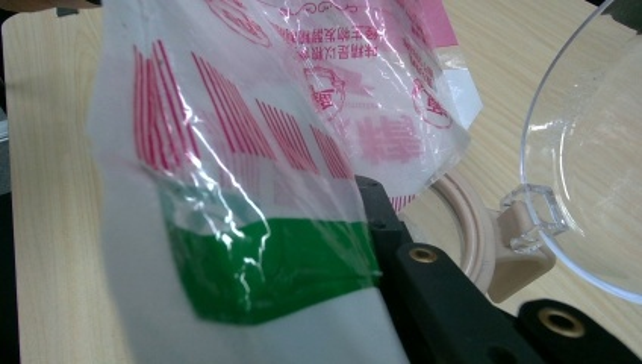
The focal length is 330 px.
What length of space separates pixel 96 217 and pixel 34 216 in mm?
44

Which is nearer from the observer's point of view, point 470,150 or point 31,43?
point 470,150

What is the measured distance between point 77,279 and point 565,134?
0.850 ft

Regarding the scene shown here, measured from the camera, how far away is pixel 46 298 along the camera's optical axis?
0.194 m

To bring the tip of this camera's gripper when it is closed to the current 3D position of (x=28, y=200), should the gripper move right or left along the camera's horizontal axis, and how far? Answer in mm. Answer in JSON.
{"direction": "left", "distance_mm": 216}

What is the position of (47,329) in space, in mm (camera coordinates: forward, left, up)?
(185, 154, -84)

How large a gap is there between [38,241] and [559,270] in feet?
1.099

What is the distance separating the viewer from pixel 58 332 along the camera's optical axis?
18.4 centimetres

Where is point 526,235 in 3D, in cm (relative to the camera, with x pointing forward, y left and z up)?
(10.8, -6.8, -1.8)

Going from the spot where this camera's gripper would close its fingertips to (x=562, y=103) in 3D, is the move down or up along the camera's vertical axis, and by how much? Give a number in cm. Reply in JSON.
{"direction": "up", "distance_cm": 3.2}

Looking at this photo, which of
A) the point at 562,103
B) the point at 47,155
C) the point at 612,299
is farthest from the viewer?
the point at 47,155

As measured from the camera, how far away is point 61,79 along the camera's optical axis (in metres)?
0.304

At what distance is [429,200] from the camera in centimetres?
12.2

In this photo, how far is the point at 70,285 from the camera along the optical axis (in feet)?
0.650

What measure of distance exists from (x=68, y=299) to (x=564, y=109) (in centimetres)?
26.1

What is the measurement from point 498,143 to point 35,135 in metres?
0.374

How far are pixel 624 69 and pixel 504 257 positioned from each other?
67mm

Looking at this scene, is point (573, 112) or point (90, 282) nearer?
point (573, 112)

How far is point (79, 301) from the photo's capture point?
193 mm

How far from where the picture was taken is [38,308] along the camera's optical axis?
0.191 meters

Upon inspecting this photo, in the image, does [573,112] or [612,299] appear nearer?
[573,112]

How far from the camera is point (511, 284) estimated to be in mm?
119

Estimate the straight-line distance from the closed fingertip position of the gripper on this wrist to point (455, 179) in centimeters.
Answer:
3.8

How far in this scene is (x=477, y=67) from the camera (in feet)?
1.036

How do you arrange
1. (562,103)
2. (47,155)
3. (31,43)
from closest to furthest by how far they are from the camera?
(562,103) < (47,155) < (31,43)

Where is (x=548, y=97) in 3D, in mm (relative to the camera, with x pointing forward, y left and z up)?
(105, -74, 27)

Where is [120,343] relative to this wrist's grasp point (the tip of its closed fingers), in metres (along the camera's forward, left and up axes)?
(0.068, 0.119, -0.083)
